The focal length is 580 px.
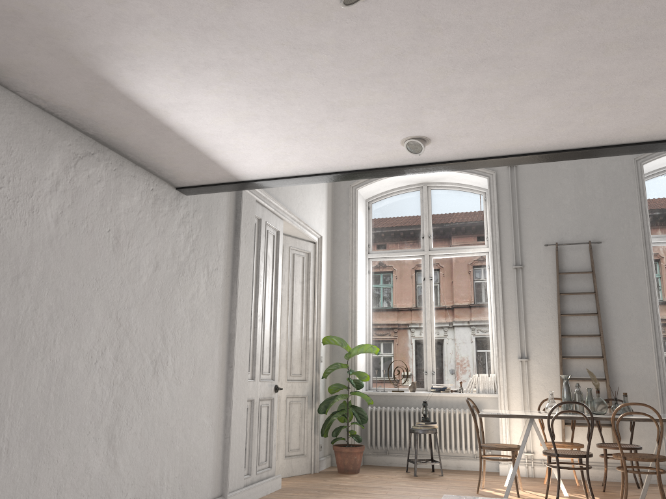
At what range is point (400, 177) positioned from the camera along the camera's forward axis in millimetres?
8153

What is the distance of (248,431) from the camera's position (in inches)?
210

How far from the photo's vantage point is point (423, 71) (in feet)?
8.73

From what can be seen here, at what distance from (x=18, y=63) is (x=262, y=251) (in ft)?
11.1

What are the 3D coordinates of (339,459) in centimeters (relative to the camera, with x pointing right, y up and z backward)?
(7, -245, -687)

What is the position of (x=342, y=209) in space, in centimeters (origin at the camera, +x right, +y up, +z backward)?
(13, 64, -820)

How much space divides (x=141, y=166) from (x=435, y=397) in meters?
5.15

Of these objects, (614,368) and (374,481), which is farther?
(614,368)

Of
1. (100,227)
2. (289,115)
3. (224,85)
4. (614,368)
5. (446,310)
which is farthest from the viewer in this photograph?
(446,310)

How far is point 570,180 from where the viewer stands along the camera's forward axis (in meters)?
7.36

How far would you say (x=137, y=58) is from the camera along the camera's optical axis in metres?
2.58

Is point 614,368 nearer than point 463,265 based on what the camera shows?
Yes

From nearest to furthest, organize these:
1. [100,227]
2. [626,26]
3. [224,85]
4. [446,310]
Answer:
[626,26] < [224,85] < [100,227] < [446,310]

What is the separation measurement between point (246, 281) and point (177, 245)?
1.20 meters

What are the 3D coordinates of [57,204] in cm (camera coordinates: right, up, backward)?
(-151, 27, -316)

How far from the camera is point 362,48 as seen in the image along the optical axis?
2.48m

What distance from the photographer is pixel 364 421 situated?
6932mm

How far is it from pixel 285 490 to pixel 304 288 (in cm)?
239

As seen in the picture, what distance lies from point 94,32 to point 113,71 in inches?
12.2

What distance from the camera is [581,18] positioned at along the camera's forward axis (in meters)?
2.26

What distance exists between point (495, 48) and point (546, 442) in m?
5.02

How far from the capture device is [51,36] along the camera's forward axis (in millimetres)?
2423

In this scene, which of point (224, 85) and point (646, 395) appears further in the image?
point (646, 395)
